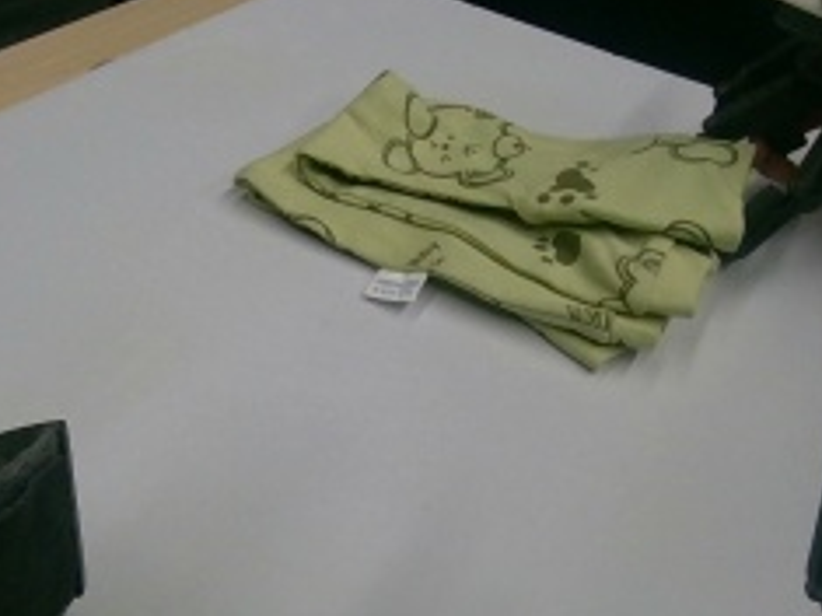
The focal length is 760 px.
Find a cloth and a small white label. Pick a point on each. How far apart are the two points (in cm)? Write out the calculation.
Cloth: at (575, 229), depth ≈ 37.9 cm
Small white label: at (397, 285), depth ≈ 35.8 cm
Offset in the image plane ≈ 9.5 cm
Depth offset = 37.9 - 35.8 = 2.1 cm
Total distance = √(offset in the image plane² + depth offset²) = √(9.5² + 2.1²) = 9.7 cm
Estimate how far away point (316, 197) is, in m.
0.40
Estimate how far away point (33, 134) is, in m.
0.42
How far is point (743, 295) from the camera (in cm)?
39.6
